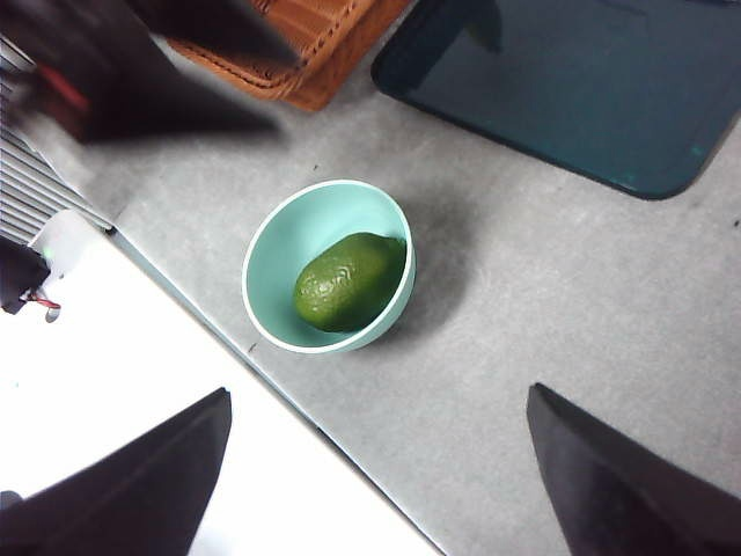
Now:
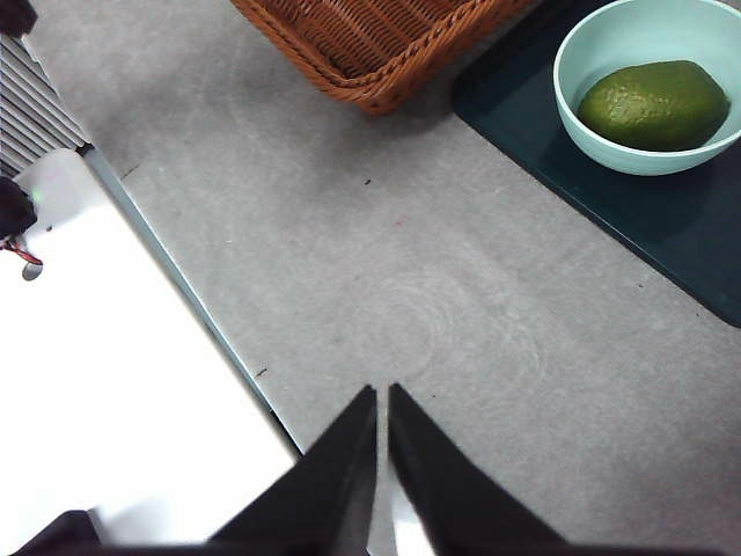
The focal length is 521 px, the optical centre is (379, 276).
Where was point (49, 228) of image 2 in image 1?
[61, 276]
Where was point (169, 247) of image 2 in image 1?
[161, 265]
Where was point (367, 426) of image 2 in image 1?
on the gripper
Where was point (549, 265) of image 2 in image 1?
[478, 193]
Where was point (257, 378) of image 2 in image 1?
[249, 353]
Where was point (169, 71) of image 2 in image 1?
hidden
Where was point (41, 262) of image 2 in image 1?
[59, 306]
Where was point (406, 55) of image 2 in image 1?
[316, 47]
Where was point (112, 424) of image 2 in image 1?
[136, 422]
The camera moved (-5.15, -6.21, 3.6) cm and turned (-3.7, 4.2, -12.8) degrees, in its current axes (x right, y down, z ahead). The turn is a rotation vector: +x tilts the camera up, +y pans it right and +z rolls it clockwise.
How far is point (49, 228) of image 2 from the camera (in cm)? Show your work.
Match in image 1: (61, 276)
Lens distortion: small
Corrected for the turn = (61, 276) rotated by (3.7, -4.2, 12.8) degrees = (16, 163)
Parallax in y = 163 - 228 = -65 px
Pixels from centre = 163 - 276 = -113 px
Depth = (focal length · move down - pixels from centre · move ahead) / parallax = (521 · (-6.21) - (-113) · 3.6) / (-65) = (-3235.41 - (-406.8)) / (-65) = -2828.61 / (-65) = 43.5 cm
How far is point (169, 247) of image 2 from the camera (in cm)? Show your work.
Match in image 1: (161, 265)
Lens distortion: small
Corrected for the turn = (161, 265) rotated by (3.7, -4.2, 12.8) degrees = (125, 176)
Parallax in y = 176 - 247 = -71 px
Pixels from centre = 176 - 276 = -100 px
Depth = (focal length · move down - pixels from centre · move ahead) / parallax = (521 · (-6.21) - (-100) · 3.6) / (-71) = (-3235.41 - (-360)) / (-71) = -2875.41 / (-71) = 40.5 cm
